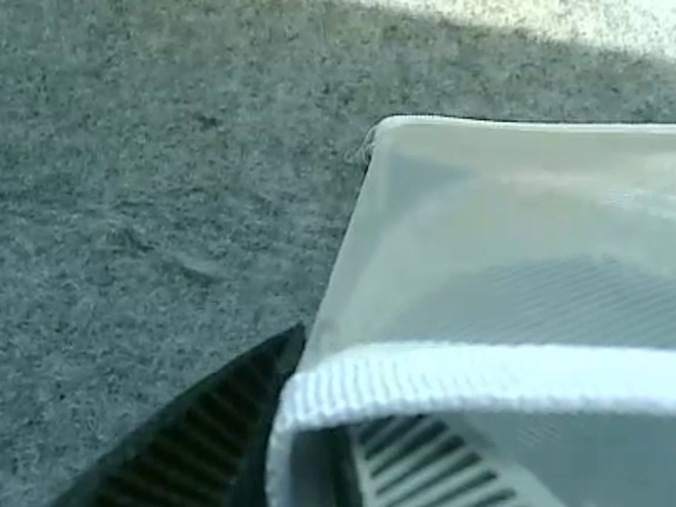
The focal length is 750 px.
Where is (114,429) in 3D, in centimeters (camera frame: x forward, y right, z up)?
(27.6, -8.1, -6.4)

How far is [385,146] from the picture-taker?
0.925 ft

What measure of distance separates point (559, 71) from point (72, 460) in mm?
233

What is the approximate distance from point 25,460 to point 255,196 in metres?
0.127

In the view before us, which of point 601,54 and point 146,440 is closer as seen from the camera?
point 146,440

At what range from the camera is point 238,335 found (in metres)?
0.280

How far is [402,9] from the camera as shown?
295 mm

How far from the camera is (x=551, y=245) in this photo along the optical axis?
26.9 centimetres

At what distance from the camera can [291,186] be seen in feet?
0.940

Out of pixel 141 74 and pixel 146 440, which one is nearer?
pixel 146 440

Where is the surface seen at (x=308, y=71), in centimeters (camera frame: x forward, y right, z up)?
(29.2, -1.1, 7.1)

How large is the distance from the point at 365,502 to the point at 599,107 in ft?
0.779

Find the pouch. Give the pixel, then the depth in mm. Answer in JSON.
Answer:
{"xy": [598, 275], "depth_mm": 265}

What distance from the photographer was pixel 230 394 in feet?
0.387

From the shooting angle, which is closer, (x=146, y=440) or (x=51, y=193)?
(x=146, y=440)

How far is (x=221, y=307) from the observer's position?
0.281 meters

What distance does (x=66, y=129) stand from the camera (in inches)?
11.34

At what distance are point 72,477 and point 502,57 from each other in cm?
22.5
